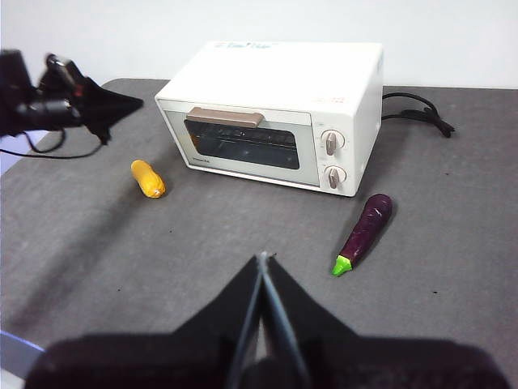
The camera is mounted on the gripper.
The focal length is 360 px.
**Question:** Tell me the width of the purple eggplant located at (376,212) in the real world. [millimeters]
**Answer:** approx. 37 mm

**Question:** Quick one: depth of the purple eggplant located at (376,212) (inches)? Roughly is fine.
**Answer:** approx. 23 in

